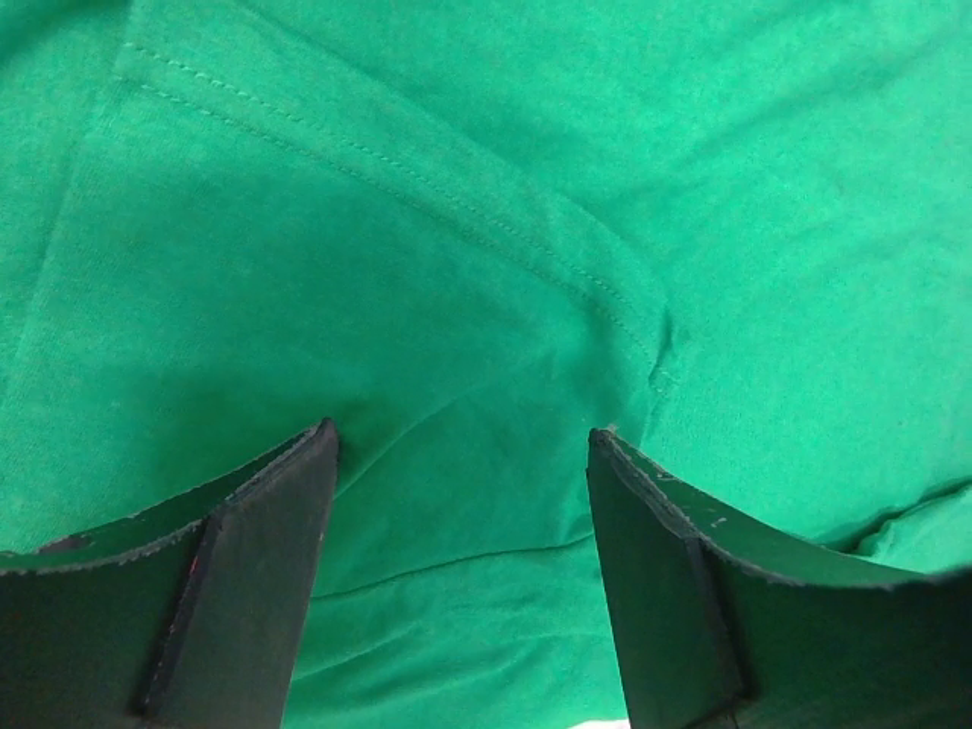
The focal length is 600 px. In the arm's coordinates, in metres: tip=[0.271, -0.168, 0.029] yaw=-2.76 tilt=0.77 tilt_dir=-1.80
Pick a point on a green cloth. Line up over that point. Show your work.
Green cloth: pixel (477, 234)
Going straight down, the gripper lands at: (432, 417)
Gap right in the image ~ 0.013 m
Gap up in the image ~ 0.049 m
Image right, in the arm's axes = (cos(yaw), sin(yaw)) = (cos(-2.76), sin(-2.76)) = (-0.928, -0.372)
Image up, in the arm's axes = (-sin(yaw), cos(yaw)) = (0.372, -0.928)
Move = gap right * image right + gap up * image up = 0.013 * (-0.928, -0.372) + 0.049 * (0.372, -0.928) = (0.006, -0.050) m
New position = tip + move = (0.271, -0.168) + (0.006, -0.050) = (0.277, -0.218) m
Length of the move = sqrt(0.006**2 + (-0.050)**2) = 0.050 m
Lined up to begin with (within 0.02 m)? 0.050 >= 0.02, so no
